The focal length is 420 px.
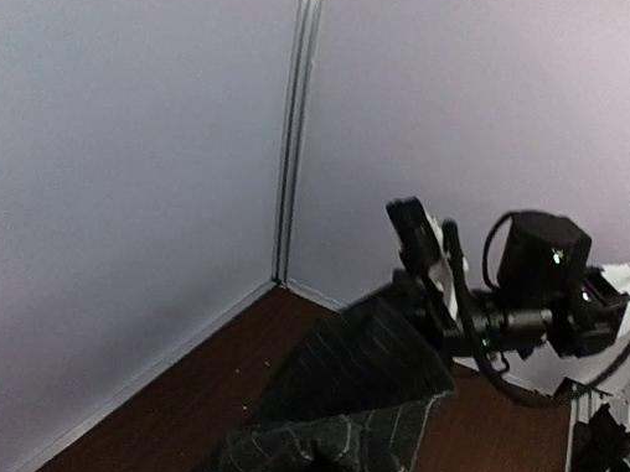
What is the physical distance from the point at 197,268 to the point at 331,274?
34.0cm

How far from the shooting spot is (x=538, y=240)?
29.5cm

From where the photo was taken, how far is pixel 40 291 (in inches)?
17.98

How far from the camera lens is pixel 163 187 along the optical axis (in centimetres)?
59.6

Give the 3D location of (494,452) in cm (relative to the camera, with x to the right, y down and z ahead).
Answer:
(29.7, 37.1, 59.7)

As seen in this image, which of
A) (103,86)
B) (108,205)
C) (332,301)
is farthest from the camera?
(332,301)

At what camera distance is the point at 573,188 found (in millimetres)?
619

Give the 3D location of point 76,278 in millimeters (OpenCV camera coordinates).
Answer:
(-324, 57, 503)

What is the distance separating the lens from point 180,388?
67.5 centimetres

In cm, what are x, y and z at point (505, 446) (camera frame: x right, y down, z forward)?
(32.3, 36.9, 60.8)

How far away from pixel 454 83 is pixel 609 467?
72.9cm

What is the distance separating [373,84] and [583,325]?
0.590 metres

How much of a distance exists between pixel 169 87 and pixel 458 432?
2.351 feet

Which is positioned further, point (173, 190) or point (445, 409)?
point (445, 409)

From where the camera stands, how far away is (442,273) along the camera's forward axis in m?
0.293

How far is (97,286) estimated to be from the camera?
540 millimetres

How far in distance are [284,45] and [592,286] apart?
0.644m

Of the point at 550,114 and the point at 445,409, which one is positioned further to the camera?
the point at 445,409

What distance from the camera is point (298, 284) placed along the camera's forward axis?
1.011m

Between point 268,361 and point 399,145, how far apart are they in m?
0.477

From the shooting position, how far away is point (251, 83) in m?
0.685

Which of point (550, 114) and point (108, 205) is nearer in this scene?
point (108, 205)

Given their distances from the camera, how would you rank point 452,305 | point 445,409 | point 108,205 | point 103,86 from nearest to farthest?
point 452,305
point 103,86
point 108,205
point 445,409
